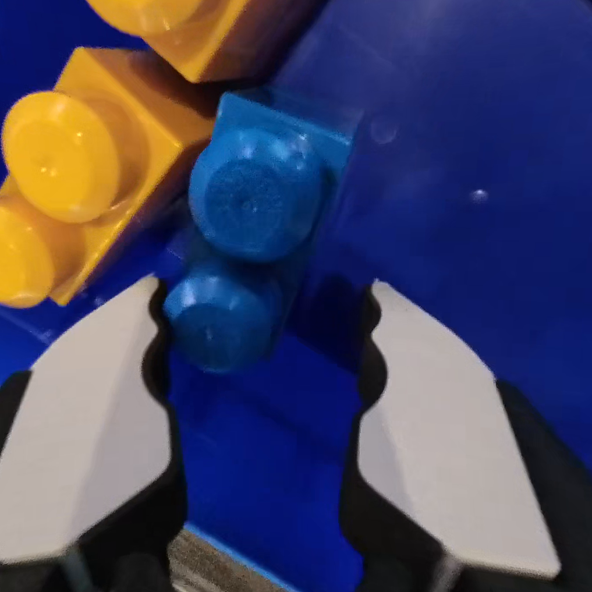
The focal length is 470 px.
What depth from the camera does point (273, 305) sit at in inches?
4.50

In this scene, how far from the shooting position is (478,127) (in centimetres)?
17.1

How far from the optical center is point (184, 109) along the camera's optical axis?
0.411 feet

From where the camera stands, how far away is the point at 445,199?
7.23 inches

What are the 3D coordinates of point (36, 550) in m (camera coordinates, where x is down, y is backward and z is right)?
(0.033, -0.057, -0.034)

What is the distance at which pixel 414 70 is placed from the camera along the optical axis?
0.547ft

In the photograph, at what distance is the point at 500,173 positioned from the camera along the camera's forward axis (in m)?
0.177

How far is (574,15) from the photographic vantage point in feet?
0.507

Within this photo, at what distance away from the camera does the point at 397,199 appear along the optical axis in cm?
18.6

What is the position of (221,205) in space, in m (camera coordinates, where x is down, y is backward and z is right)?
(-0.018, -0.099, -0.016)

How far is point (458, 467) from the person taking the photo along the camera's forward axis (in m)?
0.074
